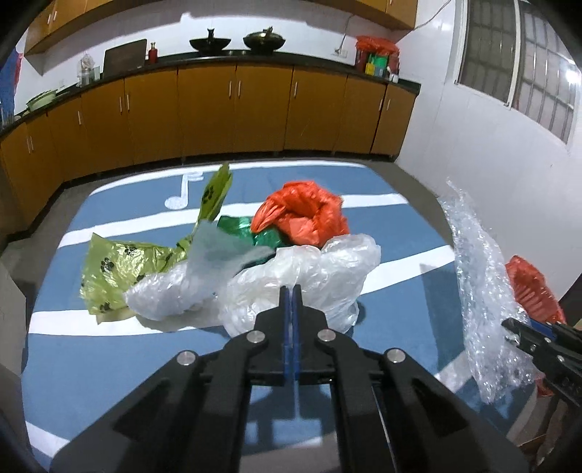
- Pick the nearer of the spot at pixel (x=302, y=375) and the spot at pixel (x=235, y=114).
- the spot at pixel (x=302, y=375)
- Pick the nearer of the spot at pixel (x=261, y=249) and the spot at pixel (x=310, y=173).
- the spot at pixel (x=261, y=249)
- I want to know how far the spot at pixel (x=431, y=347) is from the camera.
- 152mm
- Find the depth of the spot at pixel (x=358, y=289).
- 141mm
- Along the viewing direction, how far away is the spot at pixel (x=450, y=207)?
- 148mm
